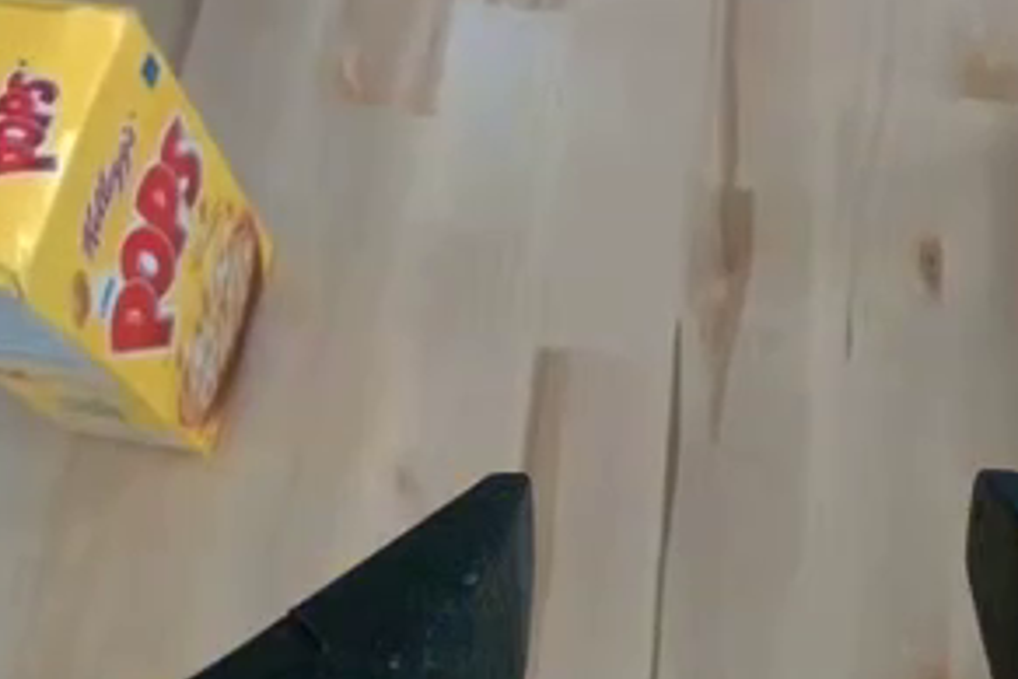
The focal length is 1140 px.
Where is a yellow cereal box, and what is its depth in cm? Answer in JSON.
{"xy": [54, 229], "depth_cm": 23.7}
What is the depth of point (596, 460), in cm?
34.8
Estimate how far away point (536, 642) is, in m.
0.326
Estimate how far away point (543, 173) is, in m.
0.382
